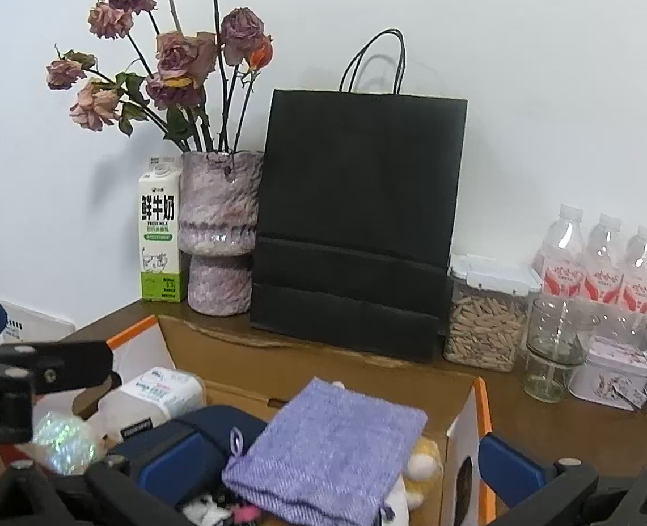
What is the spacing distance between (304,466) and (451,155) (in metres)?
0.368

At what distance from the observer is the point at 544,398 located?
1.420ft

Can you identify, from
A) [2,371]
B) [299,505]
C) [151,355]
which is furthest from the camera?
[151,355]

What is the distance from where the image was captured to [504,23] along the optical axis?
49.6 cm

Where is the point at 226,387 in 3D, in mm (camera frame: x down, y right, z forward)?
(126, -101, 412)

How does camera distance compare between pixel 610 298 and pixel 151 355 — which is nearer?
pixel 151 355

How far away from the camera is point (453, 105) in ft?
1.451

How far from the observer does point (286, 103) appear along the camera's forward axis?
0.522m

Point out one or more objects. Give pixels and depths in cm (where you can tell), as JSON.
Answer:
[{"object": "purple bag", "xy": [331, 463], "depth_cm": 23.1}, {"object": "navy pouch", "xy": [188, 429]}]

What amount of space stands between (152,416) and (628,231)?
631mm

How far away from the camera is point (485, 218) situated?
0.569 meters

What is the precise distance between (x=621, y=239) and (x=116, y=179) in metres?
0.890

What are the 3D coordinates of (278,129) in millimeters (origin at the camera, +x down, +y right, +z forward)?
(-175, -59, 531)

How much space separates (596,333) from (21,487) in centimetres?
58.9

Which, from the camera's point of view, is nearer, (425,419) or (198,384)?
(425,419)

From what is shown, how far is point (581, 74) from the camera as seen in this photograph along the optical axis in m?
0.474

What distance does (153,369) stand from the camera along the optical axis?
366 millimetres

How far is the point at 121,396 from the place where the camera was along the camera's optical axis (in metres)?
0.315
